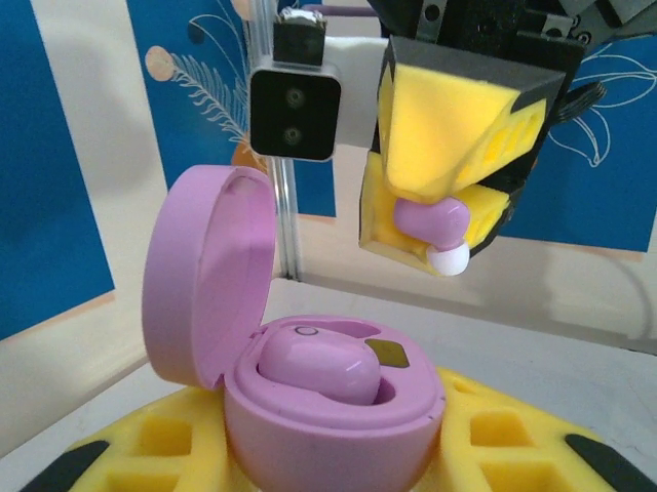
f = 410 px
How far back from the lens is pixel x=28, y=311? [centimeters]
50.0 centimeters.
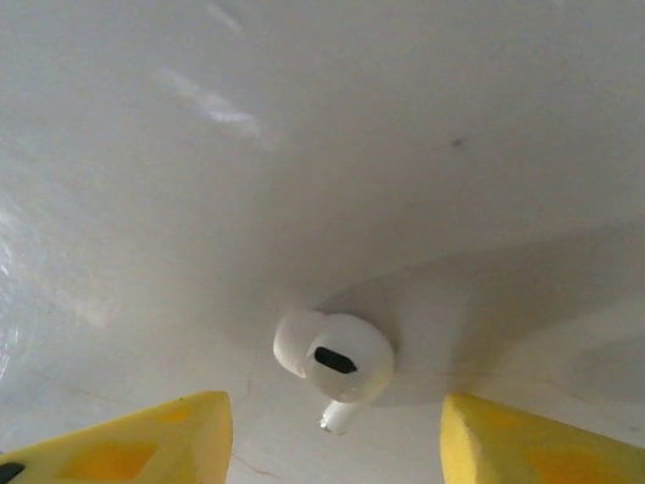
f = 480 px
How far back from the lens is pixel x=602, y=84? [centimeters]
6.1 centimeters.
